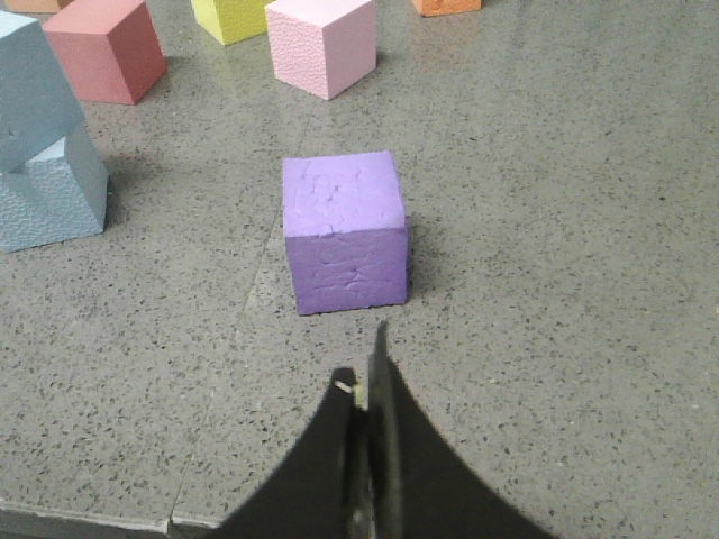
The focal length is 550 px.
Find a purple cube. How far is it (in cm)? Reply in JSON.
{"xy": [345, 227], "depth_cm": 25.6}
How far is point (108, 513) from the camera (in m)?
0.23
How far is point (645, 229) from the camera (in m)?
0.33
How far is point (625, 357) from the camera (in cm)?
26.9
